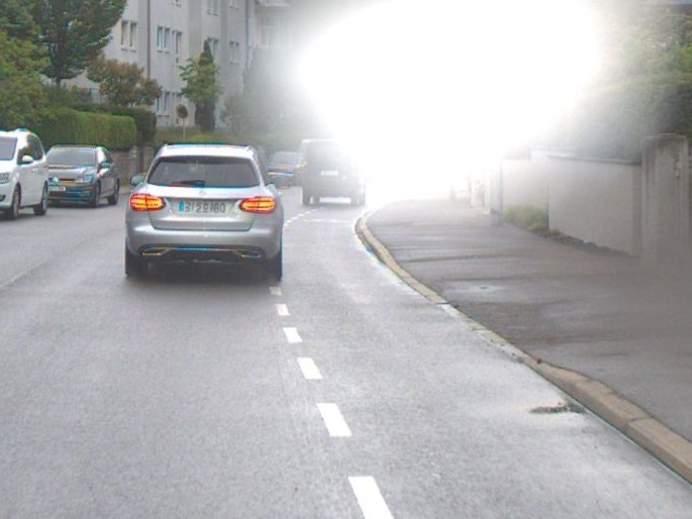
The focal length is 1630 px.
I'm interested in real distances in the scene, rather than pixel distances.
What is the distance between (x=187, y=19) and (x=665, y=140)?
63.3 m

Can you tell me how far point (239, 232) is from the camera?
17.0 meters

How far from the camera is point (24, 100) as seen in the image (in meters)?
51.4

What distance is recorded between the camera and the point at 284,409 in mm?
8942

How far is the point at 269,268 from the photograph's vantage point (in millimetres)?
17640

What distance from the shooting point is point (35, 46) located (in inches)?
2116

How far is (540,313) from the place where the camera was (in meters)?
14.2

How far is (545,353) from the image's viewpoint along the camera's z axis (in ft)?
36.7

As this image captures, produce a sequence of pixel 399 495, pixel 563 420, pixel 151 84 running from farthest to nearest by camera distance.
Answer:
pixel 151 84
pixel 563 420
pixel 399 495

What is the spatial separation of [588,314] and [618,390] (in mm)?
4824

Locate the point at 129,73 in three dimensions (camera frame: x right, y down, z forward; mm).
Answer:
(-8626, -7061, 64374)

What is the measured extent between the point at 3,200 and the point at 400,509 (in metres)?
24.7

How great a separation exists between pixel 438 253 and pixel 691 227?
4.85 metres

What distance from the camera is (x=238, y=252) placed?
17125 mm

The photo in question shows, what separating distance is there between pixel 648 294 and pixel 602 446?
23.9 ft

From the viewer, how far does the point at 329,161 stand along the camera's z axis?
46.7 metres

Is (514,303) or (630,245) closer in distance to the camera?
(514,303)

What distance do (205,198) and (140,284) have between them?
3.72 feet

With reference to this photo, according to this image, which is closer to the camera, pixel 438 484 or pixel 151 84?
pixel 438 484

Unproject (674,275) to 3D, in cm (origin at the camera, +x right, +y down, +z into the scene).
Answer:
(343, 15, 1736)

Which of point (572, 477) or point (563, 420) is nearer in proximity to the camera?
point (572, 477)

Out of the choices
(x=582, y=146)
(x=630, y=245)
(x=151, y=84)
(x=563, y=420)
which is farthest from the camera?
(x=151, y=84)

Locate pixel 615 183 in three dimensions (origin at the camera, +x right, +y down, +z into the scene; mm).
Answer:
(3674, -998, 22520)
